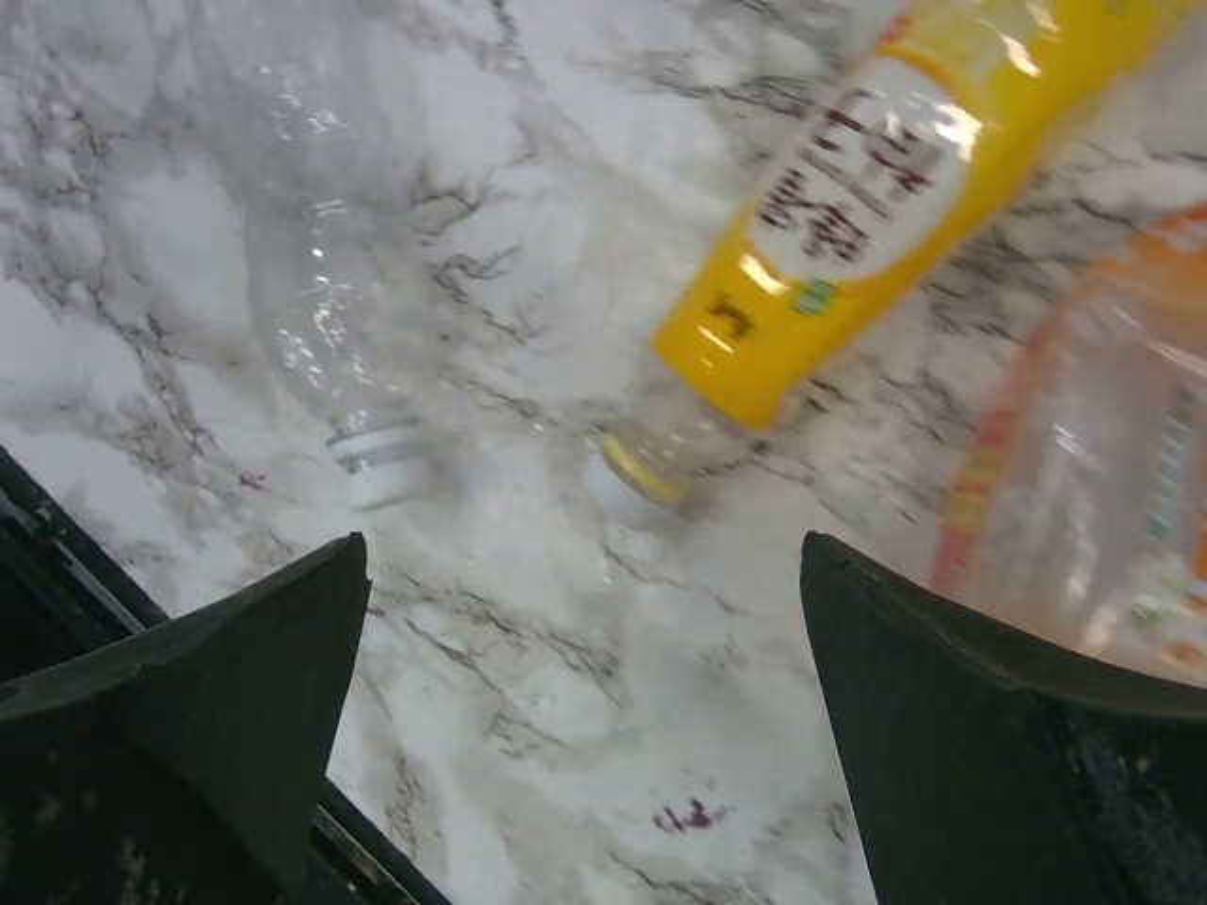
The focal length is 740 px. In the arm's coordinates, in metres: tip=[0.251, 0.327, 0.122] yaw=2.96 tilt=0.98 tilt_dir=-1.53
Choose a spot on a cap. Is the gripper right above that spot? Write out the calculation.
Cap: pixel (613, 494)
Spot straight below the gripper: (693, 536)
Error right in the picture: about -0.015 m
Error up in the picture: about 0.015 m
Picture right, in the arm's axes = (cos(yaw), sin(yaw)) = (cos(2.96), sin(2.96)) = (-0.984, 0.181)
Picture up, in the arm's axes = (-sin(yaw), cos(yaw)) = (-0.181, -0.984)
Move = error right * picture right + error up * picture up = -0.015 * (-0.984, 0.181) + 0.015 * (-0.181, -0.984) = (0.012, -0.017) m
Target = tip + move = (0.251, 0.327) + (0.012, -0.017) = (0.263, 0.310) m
Distance to move = sqrt(0.012^2 + (-0.017)^2) = 0.021 m
Lined up (within 0.02 m)? 0.021 >= 0.02, so no
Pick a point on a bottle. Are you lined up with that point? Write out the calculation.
Bottle: pixel (925, 142)
Spot straight below the gripper: (693, 536)
Error right in the picture: about 0.072 m
Error up in the picture: about 0.091 m
Picture right, in the arm's axes = (cos(yaw), sin(yaw)) = (cos(2.96), sin(2.96)) = (-0.984, 0.181)
Picture up, in the arm's axes = (-sin(yaw), cos(yaw)) = (-0.181, -0.984)
Move = error right * picture right + error up * picture up = 0.072 * (-0.984, 0.181) + 0.091 * (-0.181, -0.984) = (-0.087, -0.077) m
Target = tip + move = (0.251, 0.327) + (-0.087, -0.077) = (0.164, 0.250) m
Distance to move = sqrt((-0.087)^2 + (-0.077)^2) = 0.116 m
Lined up (within 0.02 m)? 0.116 >= 0.02, so no
